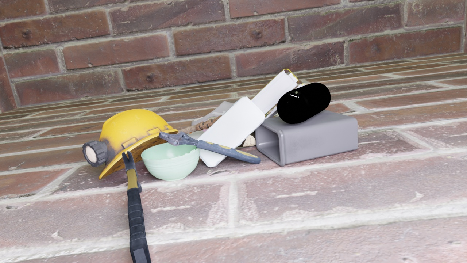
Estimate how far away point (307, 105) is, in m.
0.84
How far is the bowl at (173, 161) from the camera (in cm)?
86.0
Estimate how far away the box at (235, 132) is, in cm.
95.1
